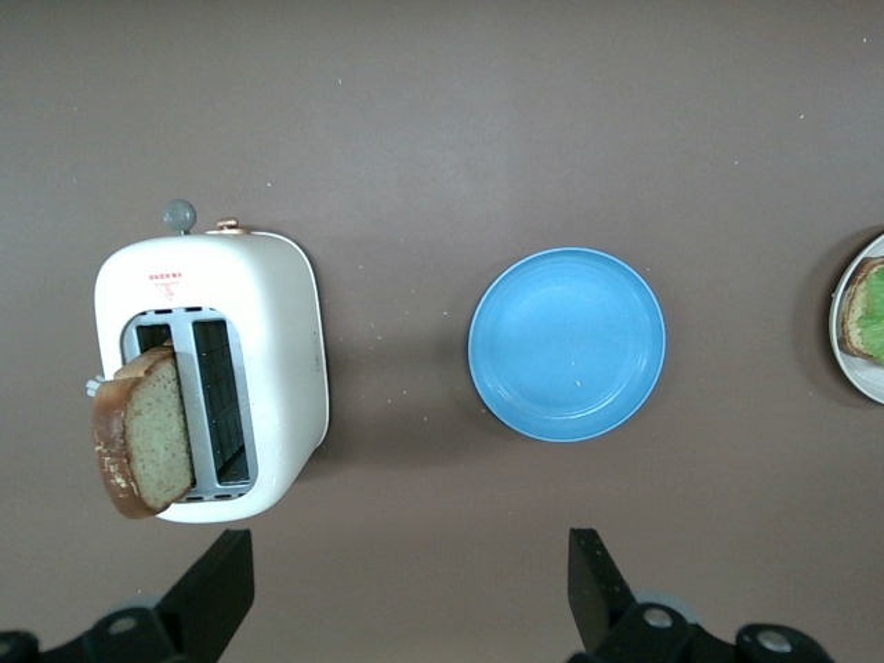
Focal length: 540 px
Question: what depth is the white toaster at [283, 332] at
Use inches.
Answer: Estimated at 16.7 in.

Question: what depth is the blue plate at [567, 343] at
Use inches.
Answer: Estimated at 21.8 in.

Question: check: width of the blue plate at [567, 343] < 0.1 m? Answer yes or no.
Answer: No

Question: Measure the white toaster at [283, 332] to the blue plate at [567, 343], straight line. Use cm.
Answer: Straight line: 28.4 cm.

